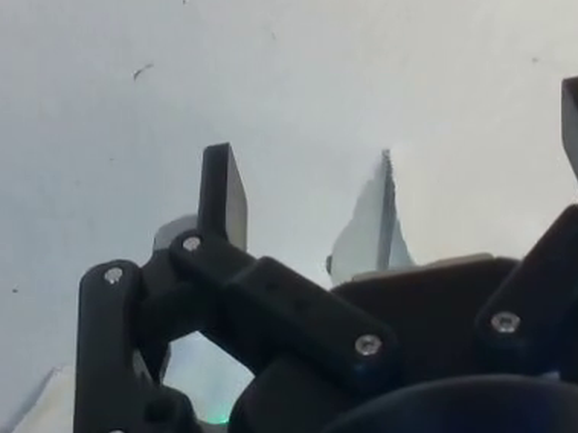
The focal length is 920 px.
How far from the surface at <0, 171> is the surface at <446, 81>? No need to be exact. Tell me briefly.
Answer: Roughly 283 millimetres in a straight line.
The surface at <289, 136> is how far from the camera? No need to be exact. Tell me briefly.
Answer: 571 millimetres from the camera.
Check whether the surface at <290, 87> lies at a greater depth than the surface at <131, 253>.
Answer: no
